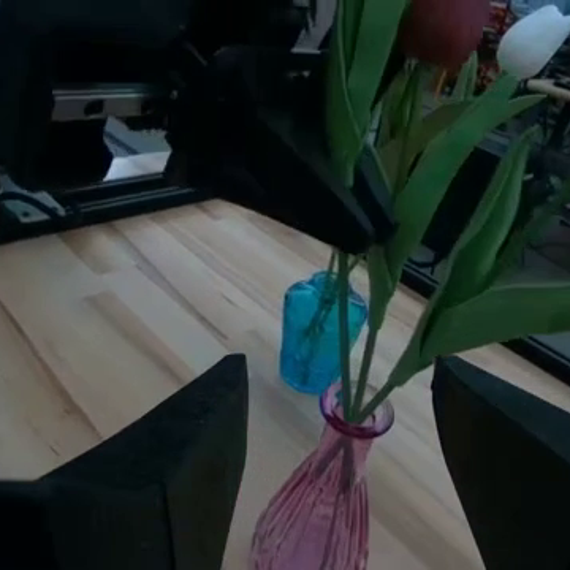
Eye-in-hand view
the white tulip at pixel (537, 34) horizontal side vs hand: right
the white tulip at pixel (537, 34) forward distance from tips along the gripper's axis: 10.3 inches
